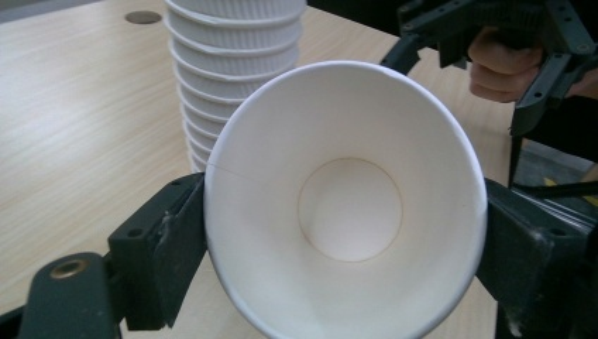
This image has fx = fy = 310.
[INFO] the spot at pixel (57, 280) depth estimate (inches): 2.3
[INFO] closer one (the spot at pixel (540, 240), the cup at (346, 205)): spot at pixel (540, 240)
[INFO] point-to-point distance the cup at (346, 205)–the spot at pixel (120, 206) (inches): 7.2
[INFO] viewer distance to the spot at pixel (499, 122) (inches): 14.9
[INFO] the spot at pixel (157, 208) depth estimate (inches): 2.9
